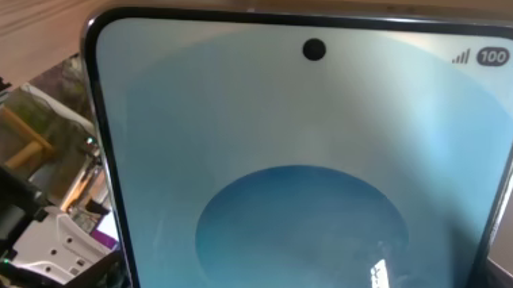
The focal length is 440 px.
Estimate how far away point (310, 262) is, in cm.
8.5
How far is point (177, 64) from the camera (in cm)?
6.8
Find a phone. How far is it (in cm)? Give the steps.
Position in the image: (317, 123)
Endpoints: (110, 179), (512, 179)
Span in pixels = 512 - 110 = 402 px
Actual span ≈ 7.1 cm
Depth = focal length · actual span / span in pixels = 440 · 7.1 / 402 = 7.8 cm
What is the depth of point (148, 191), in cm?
7.9
